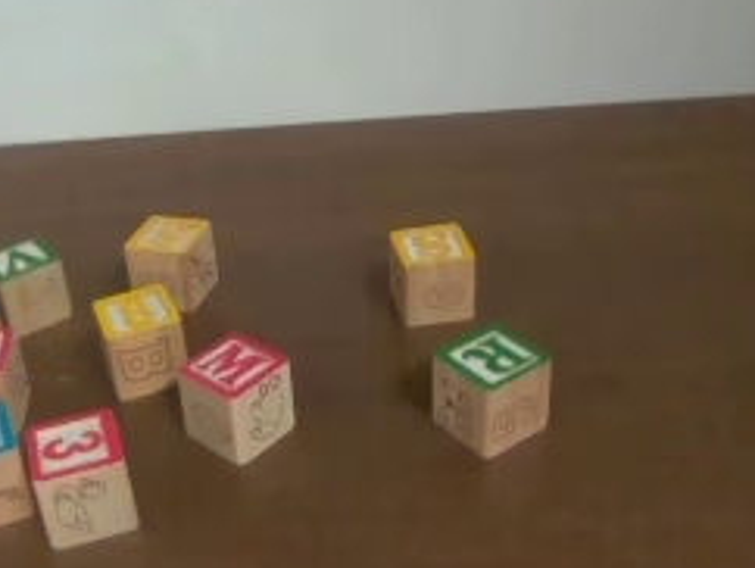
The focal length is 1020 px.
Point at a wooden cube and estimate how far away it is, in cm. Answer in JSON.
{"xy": [494, 369], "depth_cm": 34.6}
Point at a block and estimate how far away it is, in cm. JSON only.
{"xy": [79, 466], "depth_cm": 32.8}
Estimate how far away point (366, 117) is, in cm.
62.4
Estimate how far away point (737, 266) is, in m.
0.444
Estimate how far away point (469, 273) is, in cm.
41.7
